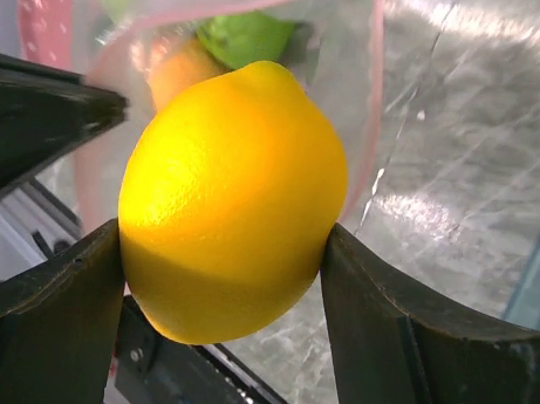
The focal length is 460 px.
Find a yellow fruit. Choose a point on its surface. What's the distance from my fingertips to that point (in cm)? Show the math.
Where the fingertips would meet: pixel (223, 230), depth: about 14.9 cm
Yellow fruit: pixel (232, 198), depth: about 11.5 cm
Forward = object depth - fingertip depth = 11.5 - 14.9 = -3.4 cm
Right of the fingertips: about 0.3 cm
Down from the fingertips: about -1.2 cm
Total distance = sqrt(forward^2 + right^2 + down^2) = sqrt((-3.4)^2 + 0.3^2 + (-1.2)^2) = 3.6 cm
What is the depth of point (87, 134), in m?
0.185
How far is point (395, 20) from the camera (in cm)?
29.1
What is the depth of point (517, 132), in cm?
25.5
